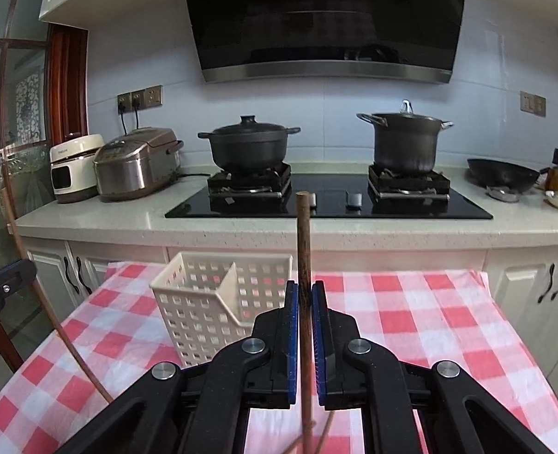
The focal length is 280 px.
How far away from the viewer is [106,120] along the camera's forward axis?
1.140m

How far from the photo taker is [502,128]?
2.911 ft

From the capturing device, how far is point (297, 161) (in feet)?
3.593

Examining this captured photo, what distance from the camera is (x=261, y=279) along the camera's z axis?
0.352m

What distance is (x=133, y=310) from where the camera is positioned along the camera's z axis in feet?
1.555

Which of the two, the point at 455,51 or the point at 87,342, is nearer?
the point at 87,342

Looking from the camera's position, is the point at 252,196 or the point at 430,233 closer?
the point at 430,233

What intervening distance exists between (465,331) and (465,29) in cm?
115.1

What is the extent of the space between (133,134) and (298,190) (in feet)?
2.015

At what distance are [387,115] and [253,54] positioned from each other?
1.667 feet

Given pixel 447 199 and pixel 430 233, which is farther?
pixel 447 199

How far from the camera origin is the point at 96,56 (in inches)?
40.20

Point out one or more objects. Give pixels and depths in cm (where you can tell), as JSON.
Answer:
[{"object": "dark wooden chopstick", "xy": [304, 248]}, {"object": "lighter chopstick", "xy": [45, 300]}, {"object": "white perforated basket", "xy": [206, 302], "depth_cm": 28.4}, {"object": "pink-checked worktop", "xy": [415, 321], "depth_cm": 40.5}]

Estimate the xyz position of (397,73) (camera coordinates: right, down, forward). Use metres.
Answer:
(0.403, -0.536, 0.828)

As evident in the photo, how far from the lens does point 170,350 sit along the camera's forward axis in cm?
38.3

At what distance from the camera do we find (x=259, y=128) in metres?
0.742

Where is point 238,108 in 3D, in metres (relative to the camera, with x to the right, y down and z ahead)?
(-0.165, -0.462, 1.048)

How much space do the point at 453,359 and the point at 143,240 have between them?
0.647m
